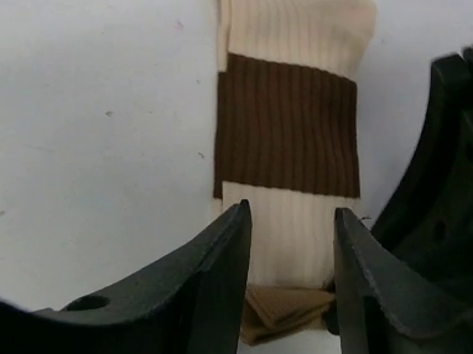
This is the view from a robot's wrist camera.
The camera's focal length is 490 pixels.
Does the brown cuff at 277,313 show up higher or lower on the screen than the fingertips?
Lower.
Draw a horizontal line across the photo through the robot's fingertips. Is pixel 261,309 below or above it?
Below.
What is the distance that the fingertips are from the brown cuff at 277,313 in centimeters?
7 centimeters.
